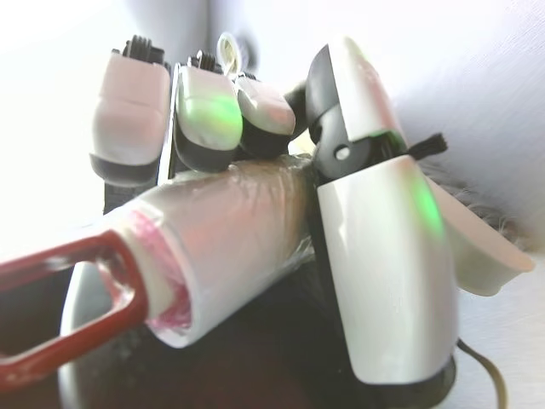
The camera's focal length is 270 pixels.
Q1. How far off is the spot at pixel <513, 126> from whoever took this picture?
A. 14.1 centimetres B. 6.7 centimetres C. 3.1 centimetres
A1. A.

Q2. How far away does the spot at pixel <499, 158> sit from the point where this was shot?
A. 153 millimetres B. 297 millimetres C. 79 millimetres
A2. A.

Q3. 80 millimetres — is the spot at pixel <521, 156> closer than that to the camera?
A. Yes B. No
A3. B.

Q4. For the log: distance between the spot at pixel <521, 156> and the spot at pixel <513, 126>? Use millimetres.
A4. 17 millimetres

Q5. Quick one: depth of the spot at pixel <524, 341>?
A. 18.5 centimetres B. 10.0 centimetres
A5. A.

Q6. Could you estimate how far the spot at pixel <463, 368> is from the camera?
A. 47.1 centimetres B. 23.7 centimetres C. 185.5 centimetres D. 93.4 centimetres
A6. B.

